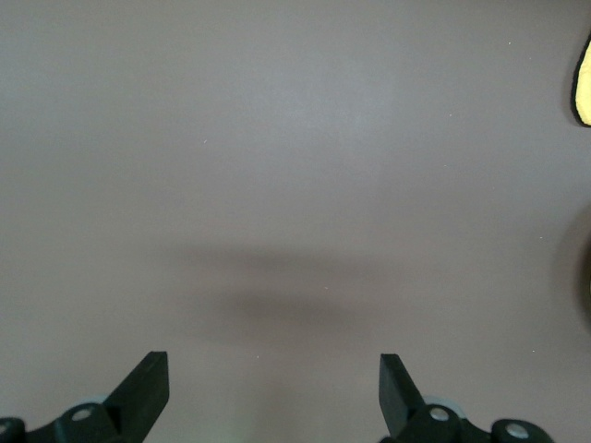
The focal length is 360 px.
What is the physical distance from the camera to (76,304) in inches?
23.04

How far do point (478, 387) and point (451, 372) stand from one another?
56mm

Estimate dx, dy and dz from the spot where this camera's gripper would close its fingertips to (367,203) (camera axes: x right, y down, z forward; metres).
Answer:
(0.118, -0.096, 0.388)

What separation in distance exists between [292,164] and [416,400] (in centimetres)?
45.7

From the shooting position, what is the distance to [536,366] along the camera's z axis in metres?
0.59

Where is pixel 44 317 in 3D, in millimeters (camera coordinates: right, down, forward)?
(-422, 154, 590)

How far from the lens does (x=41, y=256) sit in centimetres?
57.4

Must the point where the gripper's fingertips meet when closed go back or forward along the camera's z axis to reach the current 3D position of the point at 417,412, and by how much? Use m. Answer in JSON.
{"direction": "back", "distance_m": 0.054}

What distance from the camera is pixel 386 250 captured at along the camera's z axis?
0.56m

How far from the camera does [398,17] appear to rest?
1.684 feet

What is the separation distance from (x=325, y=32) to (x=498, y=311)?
51.2cm

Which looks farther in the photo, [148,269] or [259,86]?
[148,269]

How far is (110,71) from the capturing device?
0.53 m

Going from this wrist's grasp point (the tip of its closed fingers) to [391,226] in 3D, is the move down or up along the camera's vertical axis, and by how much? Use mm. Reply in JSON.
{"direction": "up", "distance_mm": 61}

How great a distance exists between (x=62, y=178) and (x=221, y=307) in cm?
32.1

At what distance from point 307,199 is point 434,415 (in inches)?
18.05

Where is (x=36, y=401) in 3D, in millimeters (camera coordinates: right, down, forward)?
(-451, 304, 612)

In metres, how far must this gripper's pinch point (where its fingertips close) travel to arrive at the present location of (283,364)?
0.46

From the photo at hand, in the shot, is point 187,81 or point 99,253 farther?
point 99,253

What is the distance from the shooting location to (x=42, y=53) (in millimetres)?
527

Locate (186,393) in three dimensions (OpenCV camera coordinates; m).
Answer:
(-0.190, 0.287, 0.606)

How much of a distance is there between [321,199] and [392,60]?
0.752ft

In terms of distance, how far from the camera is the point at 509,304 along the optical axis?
1.890ft

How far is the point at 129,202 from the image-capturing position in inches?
21.96
